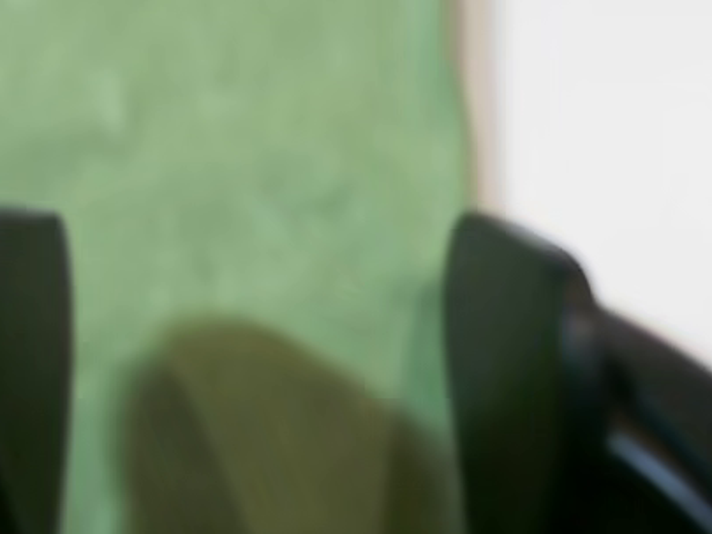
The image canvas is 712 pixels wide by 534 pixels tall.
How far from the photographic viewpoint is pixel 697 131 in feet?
0.449

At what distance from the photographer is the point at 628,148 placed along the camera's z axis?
0.137 meters

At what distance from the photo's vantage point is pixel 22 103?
0.444 ft

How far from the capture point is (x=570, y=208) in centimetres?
13.4

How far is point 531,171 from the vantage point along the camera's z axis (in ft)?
0.448
